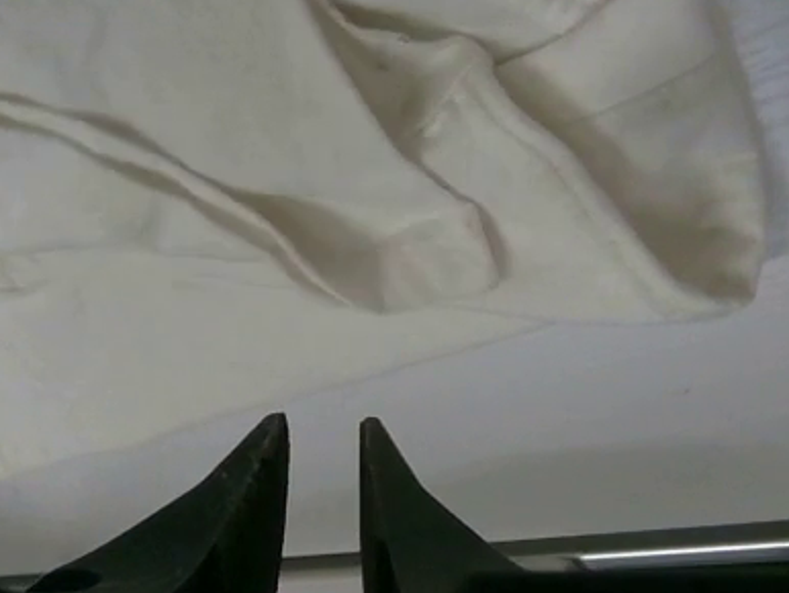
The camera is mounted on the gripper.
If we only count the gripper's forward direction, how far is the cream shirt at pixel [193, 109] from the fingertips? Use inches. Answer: Around 4.7 in to go.
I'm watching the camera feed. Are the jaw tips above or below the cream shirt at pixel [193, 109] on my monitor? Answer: In the camera image, the jaw tips are below the cream shirt at pixel [193, 109].
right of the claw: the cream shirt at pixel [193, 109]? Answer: No.
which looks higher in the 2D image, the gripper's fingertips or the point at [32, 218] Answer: In the 2D image, the point at [32, 218] appears higher than the gripper's fingertips.
